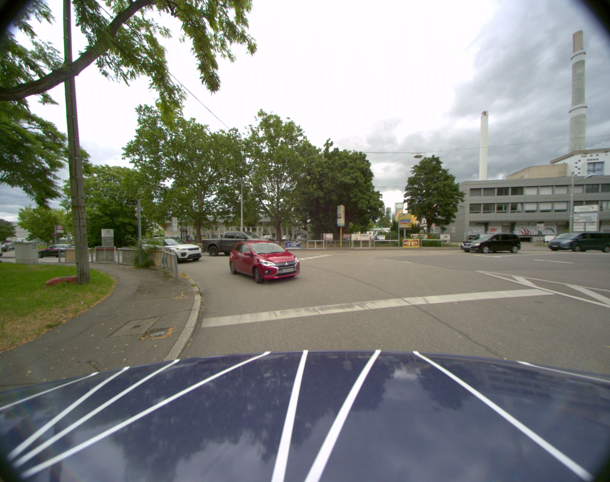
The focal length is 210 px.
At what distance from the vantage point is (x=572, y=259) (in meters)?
14.0

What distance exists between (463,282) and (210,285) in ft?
29.8

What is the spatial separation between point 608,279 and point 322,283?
10.2m

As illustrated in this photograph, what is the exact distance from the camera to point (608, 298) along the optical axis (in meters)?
5.39

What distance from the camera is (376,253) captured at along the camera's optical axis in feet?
58.6

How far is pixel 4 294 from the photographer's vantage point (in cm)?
584

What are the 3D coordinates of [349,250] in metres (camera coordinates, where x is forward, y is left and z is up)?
(23.12, -4.65, -0.80)

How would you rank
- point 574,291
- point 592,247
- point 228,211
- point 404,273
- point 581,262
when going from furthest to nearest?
point 228,211 > point 592,247 > point 581,262 > point 404,273 > point 574,291

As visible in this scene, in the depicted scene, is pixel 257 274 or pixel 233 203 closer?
pixel 257 274

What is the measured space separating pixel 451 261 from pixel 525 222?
4961 cm

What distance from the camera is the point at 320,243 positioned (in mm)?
29927

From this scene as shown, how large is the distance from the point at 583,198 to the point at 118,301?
6858 centimetres

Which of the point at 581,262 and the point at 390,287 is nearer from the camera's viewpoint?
the point at 390,287

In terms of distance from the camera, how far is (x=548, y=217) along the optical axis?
1647 inches

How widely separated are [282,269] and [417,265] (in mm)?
7570

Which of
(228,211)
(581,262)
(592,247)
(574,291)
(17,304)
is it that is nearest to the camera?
(17,304)

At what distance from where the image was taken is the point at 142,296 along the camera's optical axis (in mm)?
6361

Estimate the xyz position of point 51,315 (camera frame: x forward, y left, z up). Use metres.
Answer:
(4.51, 5.36, -1.52)

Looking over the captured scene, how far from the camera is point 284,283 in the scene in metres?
7.90

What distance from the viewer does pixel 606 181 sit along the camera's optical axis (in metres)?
40.2

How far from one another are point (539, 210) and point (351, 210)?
42.3 m

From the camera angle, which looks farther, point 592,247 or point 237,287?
point 592,247

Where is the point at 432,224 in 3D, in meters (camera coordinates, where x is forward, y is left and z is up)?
(28.83, -16.96, 2.58)
